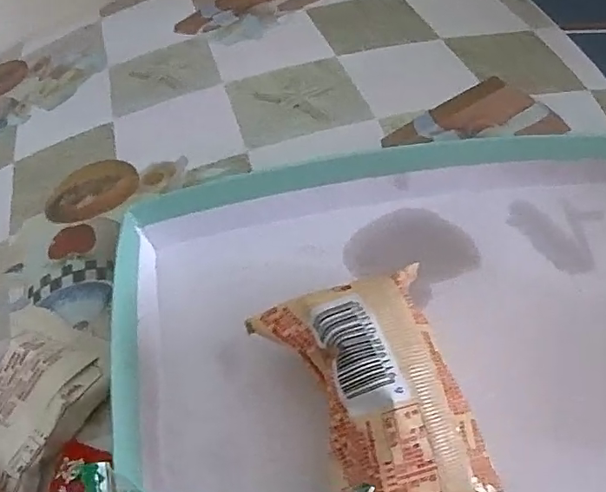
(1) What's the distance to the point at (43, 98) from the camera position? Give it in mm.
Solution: The camera is 325 millimeters from the point at (43, 98).
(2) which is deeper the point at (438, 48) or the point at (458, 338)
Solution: I think the point at (438, 48).
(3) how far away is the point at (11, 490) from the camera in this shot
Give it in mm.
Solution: That's 166 millimeters.
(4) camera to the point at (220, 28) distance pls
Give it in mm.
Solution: 333 millimeters, roughly.
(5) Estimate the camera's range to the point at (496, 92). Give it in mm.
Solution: Roughly 273 millimeters from the viewpoint.
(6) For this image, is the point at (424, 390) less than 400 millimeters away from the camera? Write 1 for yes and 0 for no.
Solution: 1
